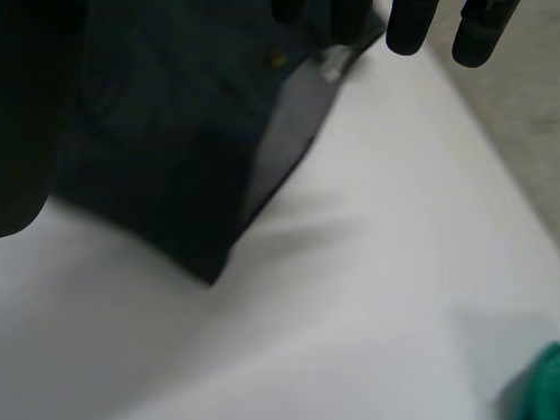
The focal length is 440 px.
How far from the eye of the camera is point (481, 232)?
0.44m

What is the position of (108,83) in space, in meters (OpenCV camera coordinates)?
(-0.087, -0.065, 0.221)

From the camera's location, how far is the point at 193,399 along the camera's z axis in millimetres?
173

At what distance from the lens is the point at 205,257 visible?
8.25 inches

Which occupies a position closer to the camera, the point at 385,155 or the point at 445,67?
the point at 385,155

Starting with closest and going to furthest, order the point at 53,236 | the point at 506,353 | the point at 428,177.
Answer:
the point at 53,236
the point at 506,353
the point at 428,177

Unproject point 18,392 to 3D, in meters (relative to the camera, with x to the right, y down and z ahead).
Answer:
(-0.083, 0.058, 0.138)

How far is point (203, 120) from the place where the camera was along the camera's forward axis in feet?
0.80

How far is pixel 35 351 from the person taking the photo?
146mm

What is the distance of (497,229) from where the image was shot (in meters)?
0.48

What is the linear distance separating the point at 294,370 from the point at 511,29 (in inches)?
23.82

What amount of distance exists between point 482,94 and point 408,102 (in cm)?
22.2

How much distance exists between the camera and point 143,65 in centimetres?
24.3

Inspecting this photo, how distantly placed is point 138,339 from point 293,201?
0.434ft

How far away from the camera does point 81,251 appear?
17.2 centimetres

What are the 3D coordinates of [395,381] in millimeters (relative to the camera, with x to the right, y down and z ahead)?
(65, 97, 252)

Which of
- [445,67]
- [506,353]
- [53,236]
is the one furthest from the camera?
[445,67]

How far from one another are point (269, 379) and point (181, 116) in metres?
0.14

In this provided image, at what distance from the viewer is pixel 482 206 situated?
480mm

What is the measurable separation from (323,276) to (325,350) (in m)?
0.04

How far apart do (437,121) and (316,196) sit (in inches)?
11.93

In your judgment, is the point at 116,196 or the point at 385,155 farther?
the point at 385,155

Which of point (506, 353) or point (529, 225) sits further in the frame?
point (529, 225)
